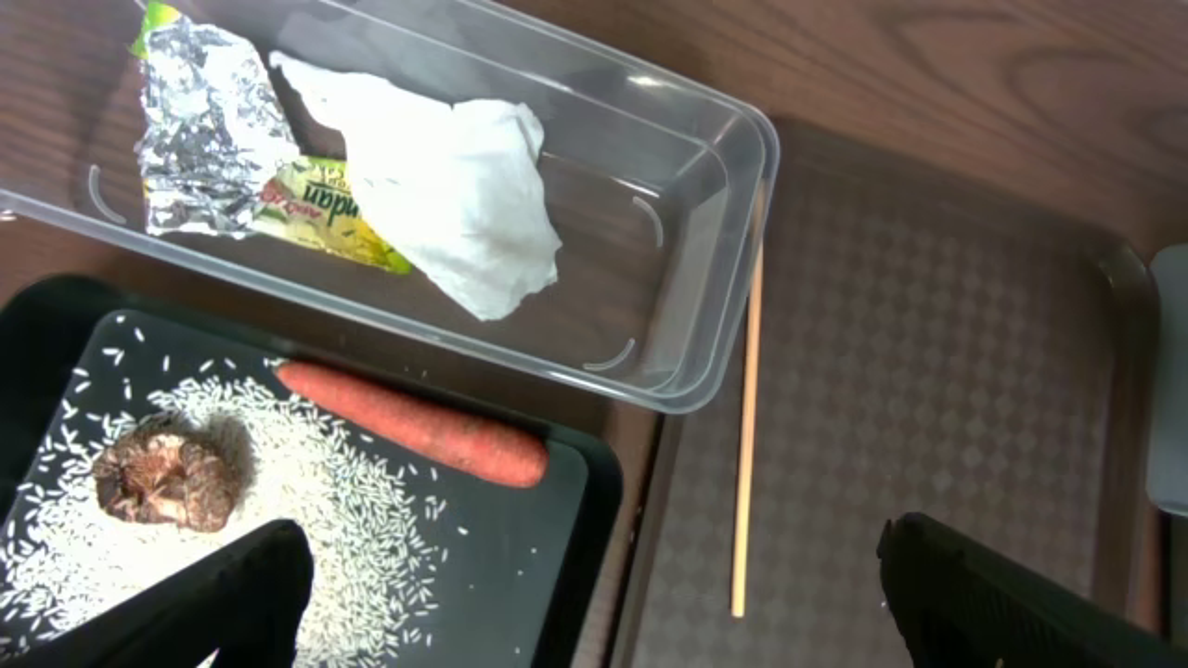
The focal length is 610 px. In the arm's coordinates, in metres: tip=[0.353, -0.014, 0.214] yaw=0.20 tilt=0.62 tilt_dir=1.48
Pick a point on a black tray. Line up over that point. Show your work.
Black tray: pixel (60, 325)
Going straight down, the gripper lands at: (513, 458)
Gap right in the image ≈ -0.203 m
Gap up in the image ≈ 0.059 m
Image right, in the arm's axes = (cos(yaw), sin(yaw)) = (cos(0.20), sin(0.20)) = (0.980, 0.199)
Image up, in the arm's axes = (-sin(yaw), cos(yaw)) = (-0.199, 0.980)
Move = gap right × image right + gap up × image up = -0.203 × (0.980, 0.199) + 0.059 × (-0.199, 0.980) = (-0.211, 0.017) m
Target = tip + move = (0.353, -0.014) + (-0.211, 0.017) = (0.142, 0.003) m
Distance to move = √((-0.211)² + 0.017²) = 0.212 m
Lined up to begin with (within 0.02 m)? 0.212 ≥ 0.02, so no
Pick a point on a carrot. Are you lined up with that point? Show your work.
Carrot: pixel (468, 442)
Going straight down, the gripper lands at: (513, 458)
Gap right in the image ≈ -0.022 m
Gap up in the image ≈ 0.008 m
Image right, in the arm's axes = (cos(yaw), sin(yaw)) = (cos(0.20), sin(0.20)) = (0.980, 0.199)
Image up, in the arm's axes = (-sin(yaw), cos(yaw)) = (-0.199, 0.980)
Move = gap right × image right + gap up × image up = -0.022 × (0.980, 0.199) + 0.008 × (-0.199, 0.980) = (-0.023, 0.003) m
Target = tip + move = (0.353, -0.014) + (-0.023, 0.003) = (0.330, -0.011) m
Distance to move = √((-0.023)² + 0.003²) = 0.023 m
Lined up (within 0.02 m)? 0.023 ≥ 0.02, so no
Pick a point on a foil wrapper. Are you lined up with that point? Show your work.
Foil wrapper: pixel (216, 147)
Going straight down, the gripper lands at: (513, 458)
Gap right in the image ≈ -0.143 m
Gap up in the image ≈ 0.144 m
Image right, in the arm's axes = (cos(yaw), sin(yaw)) = (cos(0.20), sin(0.20)) = (0.980, 0.199)
Image up, in the arm's axes = (-sin(yaw), cos(yaw)) = (-0.199, 0.980)
Move = gap right × image right + gap up × image up = -0.143 × (0.980, 0.199) + 0.144 × (-0.199, 0.980) = (-0.169, 0.113) m
Target = tip + move = (0.353, -0.014) + (-0.169, 0.113) = (0.184, 0.099) m
Distance to move = √((-0.169)² + 0.113²) = 0.203 m
Lined up (within 0.02 m)? 0.203 ≥ 0.02, so no
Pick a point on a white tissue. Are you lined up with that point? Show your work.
White tissue: pixel (448, 188)
Going straight down, the gripper lands at: (513, 458)
Gap right in the image ≈ -0.035 m
Gap up in the image ≈ 0.130 m
Image right, in the arm's axes = (cos(yaw), sin(yaw)) = (cos(0.20), sin(0.20)) = (0.980, 0.199)
Image up, in the arm's axes = (-sin(yaw), cos(yaw)) = (-0.199, 0.980)
Move = gap right × image right + gap up × image up = -0.035 × (0.980, 0.199) + 0.130 × (-0.199, 0.980) = (-0.060, 0.120) m
Target = tip + move = (0.353, -0.014) + (-0.060, 0.120) = (0.293, 0.106) m
Distance to move = √((-0.060)² + 0.120²) = 0.134 m
Lined up (within 0.02 m)? 0.134 ≥ 0.02, so no
